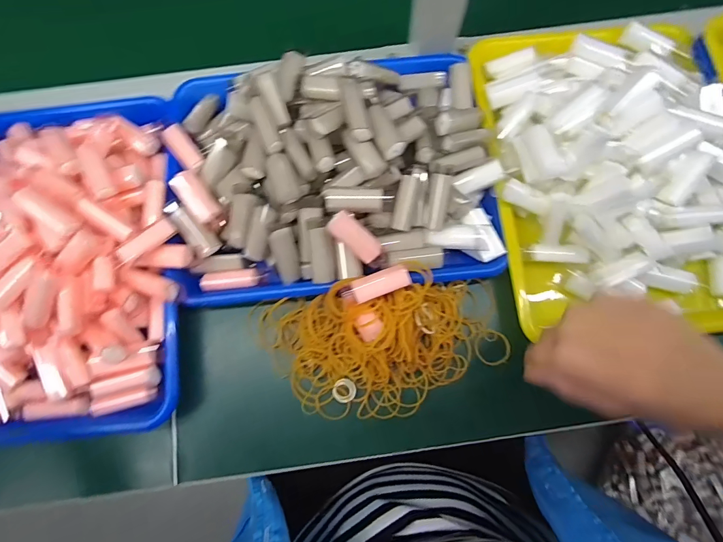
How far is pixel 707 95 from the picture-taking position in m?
0.355

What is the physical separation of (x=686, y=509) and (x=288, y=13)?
1.552m

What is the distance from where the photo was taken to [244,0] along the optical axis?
1035mm

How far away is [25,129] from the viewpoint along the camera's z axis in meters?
0.406

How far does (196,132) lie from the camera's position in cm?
39.8

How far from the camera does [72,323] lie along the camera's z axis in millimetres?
333

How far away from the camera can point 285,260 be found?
1.158 ft

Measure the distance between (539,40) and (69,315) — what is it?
1.720 ft

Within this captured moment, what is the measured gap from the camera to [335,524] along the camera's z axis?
406 millimetres

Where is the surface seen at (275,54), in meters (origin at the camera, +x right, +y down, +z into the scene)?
(-0.252, -0.632, 1.112)

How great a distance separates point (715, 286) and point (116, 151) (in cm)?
60.6

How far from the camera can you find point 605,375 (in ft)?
0.797

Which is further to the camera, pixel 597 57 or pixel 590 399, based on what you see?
pixel 597 57

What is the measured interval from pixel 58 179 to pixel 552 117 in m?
0.455

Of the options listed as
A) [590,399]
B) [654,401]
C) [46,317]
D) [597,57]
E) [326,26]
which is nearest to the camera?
[654,401]

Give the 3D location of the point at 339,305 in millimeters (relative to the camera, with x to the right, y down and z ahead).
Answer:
(-20, 33, 352)

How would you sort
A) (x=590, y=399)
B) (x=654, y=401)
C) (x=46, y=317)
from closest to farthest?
(x=654, y=401)
(x=590, y=399)
(x=46, y=317)

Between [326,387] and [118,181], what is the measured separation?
272 mm

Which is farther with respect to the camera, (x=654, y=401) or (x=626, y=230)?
(x=626, y=230)

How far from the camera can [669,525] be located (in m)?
0.809

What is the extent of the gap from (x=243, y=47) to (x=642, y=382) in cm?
121.5

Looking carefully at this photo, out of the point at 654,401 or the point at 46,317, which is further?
the point at 46,317

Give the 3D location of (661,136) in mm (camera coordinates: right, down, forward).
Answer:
(260, -116, 325)
